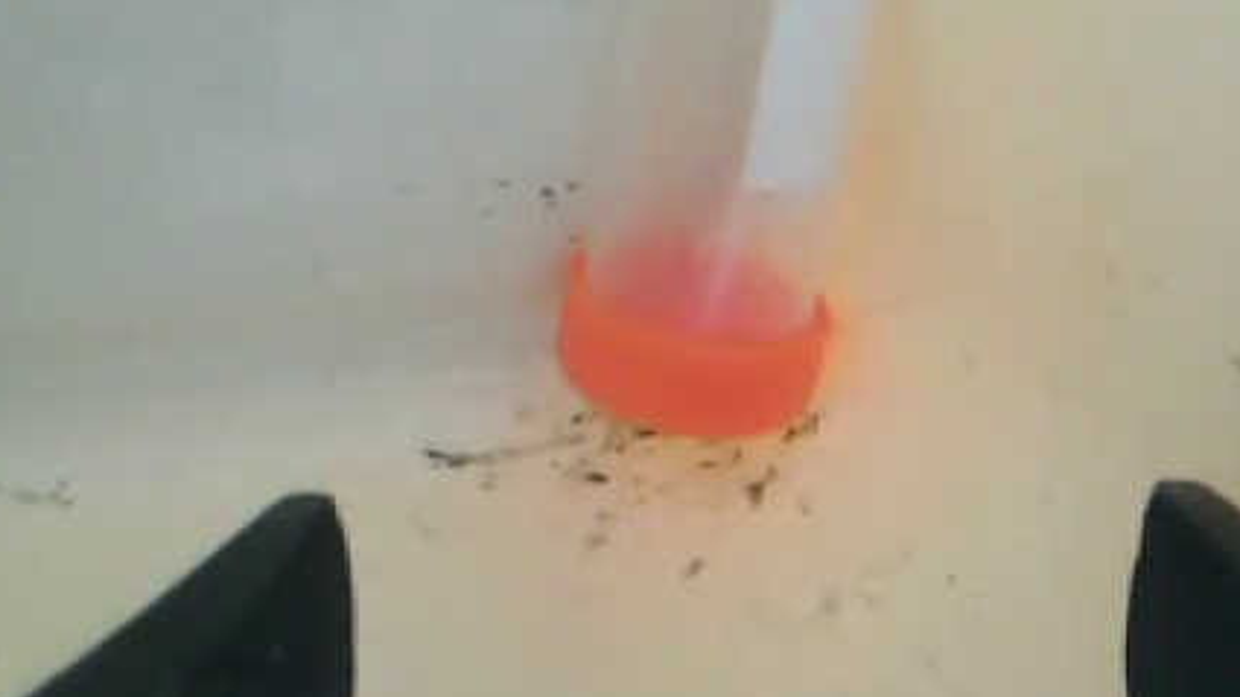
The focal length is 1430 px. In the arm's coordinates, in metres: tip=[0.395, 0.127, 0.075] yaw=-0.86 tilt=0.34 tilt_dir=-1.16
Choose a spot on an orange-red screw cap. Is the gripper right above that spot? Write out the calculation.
Orange-red screw cap: pixel (687, 345)
Going straight down, the gripper lands at: (554, 208)
Offset right in the image ≈ 0.017 m
Offset up in the image ≈ -0.021 m
Image right, in the arm's axes = (cos(yaw), sin(yaw)) = (cos(-0.86), sin(-0.86)) = (0.652, -0.758)
Image up, in the arm's axes = (-sin(yaw), cos(yaw)) = (0.758, 0.652)
Move = offset right · image right + offset up · image up = 0.017 · (0.652, -0.758) + (-0.021) · (0.758, 0.652) = (-0.005, -0.027) m
Target = tip + move = (0.395, 0.127) + (-0.005, -0.027) = (0.390, 0.100) m
Distance to move = √((-0.005)² + (-0.027)²) = 0.027 m
Lined up (within 0.02 m)? 0.027 ≥ 0.02, so no
